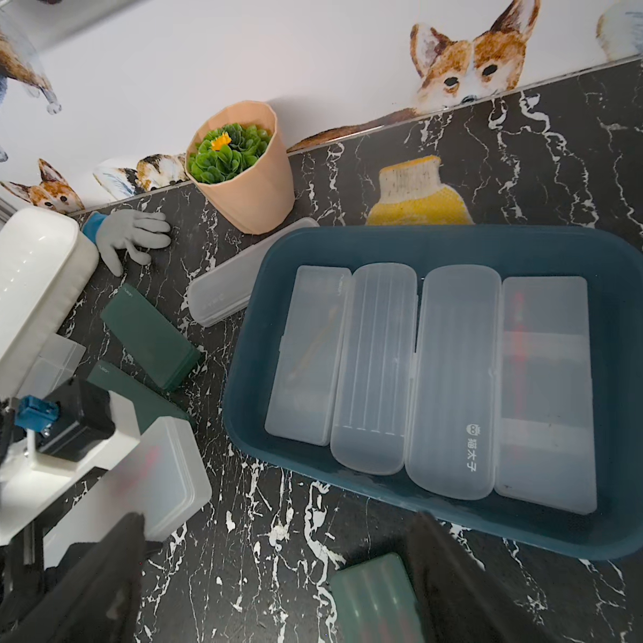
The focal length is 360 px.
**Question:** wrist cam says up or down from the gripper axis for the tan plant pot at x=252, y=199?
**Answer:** up

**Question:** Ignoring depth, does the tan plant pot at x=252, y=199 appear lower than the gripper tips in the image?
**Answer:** no

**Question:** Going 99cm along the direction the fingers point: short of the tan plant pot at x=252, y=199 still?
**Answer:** no

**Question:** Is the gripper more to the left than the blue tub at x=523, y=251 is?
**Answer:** yes

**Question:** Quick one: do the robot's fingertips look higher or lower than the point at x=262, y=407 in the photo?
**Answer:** lower

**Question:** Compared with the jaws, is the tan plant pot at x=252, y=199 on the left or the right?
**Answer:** left

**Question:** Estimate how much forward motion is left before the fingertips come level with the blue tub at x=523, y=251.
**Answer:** 28.3cm

